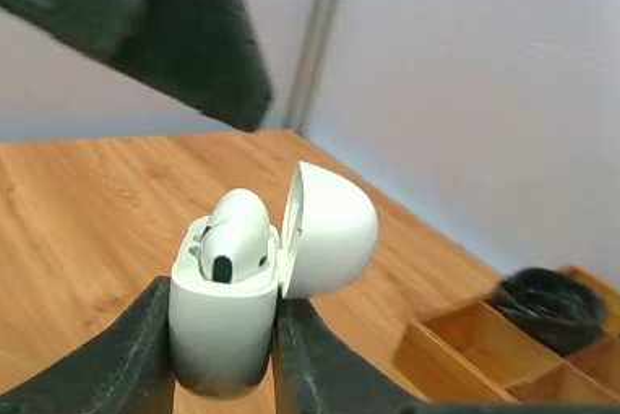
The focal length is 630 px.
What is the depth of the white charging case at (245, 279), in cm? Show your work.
Real size ≈ 4.8 cm
Edges: (172, 359), (343, 176)
Size in the image = sqrt((343 - 172)^2 + (359 - 176)^2) = 250 px
Distance from the camera = focal length * real size / size in the image = 630 * 4.8 / 250 = 12.1 cm
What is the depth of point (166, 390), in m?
0.117
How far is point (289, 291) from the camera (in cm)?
11.6
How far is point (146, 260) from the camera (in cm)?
58.4
